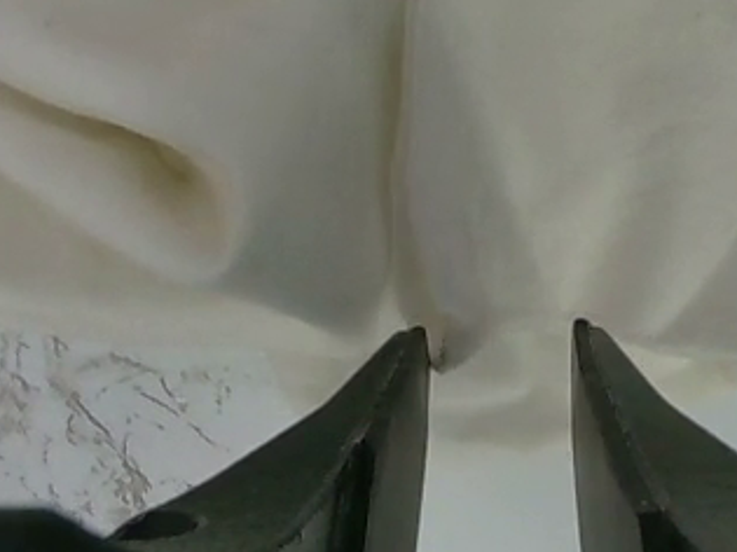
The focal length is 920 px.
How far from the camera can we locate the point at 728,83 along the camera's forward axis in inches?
6.71

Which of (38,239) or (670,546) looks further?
(38,239)

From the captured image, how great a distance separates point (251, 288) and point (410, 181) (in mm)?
36

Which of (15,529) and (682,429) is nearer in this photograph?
(15,529)

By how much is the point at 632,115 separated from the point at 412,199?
0.148ft

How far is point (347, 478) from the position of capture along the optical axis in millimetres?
89

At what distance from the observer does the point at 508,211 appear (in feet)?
0.572

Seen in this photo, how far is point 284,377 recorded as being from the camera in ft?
0.700

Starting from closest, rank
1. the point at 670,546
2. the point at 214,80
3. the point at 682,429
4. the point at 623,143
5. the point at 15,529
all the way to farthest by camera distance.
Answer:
the point at 15,529 → the point at 670,546 → the point at 682,429 → the point at 214,80 → the point at 623,143

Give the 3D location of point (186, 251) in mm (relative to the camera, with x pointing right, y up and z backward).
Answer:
(-30, 4, -158)

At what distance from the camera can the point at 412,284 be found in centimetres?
18.1

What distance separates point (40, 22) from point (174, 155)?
2.9 cm

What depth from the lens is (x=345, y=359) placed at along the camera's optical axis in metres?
0.210

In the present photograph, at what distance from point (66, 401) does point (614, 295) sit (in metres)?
0.125

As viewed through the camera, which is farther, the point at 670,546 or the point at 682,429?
the point at 682,429

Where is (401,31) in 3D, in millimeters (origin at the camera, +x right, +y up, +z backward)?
(6, 45, -167)

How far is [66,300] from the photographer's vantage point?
0.183m

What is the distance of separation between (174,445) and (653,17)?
142 millimetres

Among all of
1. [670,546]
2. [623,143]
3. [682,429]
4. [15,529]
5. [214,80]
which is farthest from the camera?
[623,143]

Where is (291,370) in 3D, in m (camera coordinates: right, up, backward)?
(-0.017, -0.021, -0.213)

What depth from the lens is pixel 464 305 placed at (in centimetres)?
18.1

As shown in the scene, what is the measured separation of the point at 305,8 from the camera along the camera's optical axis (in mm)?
158

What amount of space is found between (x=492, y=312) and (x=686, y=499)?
0.342ft
